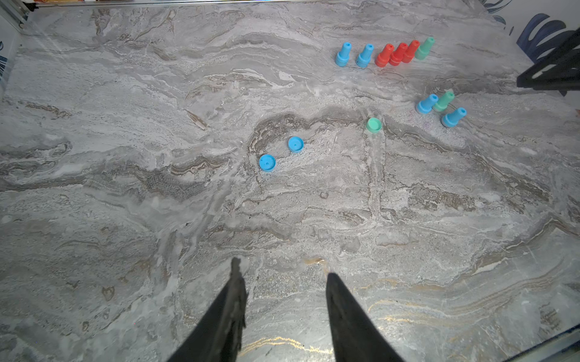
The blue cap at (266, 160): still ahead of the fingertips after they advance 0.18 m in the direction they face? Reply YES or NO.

YES

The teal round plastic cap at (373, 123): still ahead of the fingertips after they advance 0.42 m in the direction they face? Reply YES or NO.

NO

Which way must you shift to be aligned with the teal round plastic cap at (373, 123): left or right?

Confirmed: right.

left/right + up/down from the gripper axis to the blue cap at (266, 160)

Go 30 mm to the left and 45 mm down.

